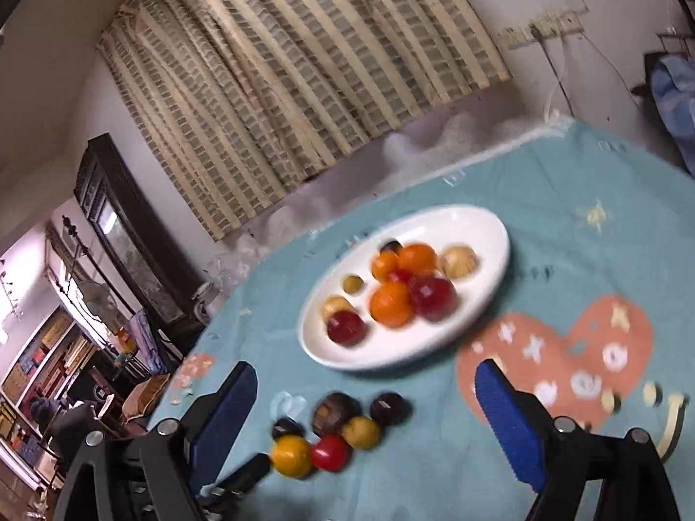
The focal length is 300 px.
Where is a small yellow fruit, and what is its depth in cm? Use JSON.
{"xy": [335, 304], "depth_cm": 33.8}
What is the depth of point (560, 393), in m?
0.154
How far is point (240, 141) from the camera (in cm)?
97.8
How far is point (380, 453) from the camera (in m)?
0.197
